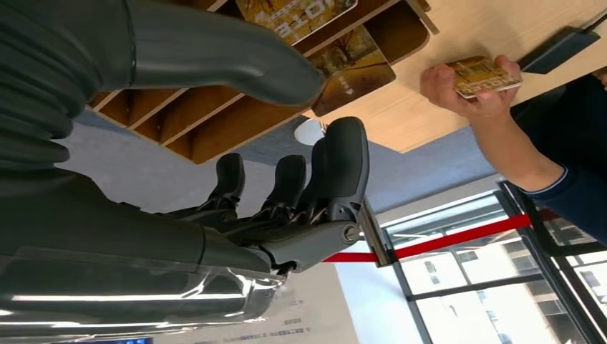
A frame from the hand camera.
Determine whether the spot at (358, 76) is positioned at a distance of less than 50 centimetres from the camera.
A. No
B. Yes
B
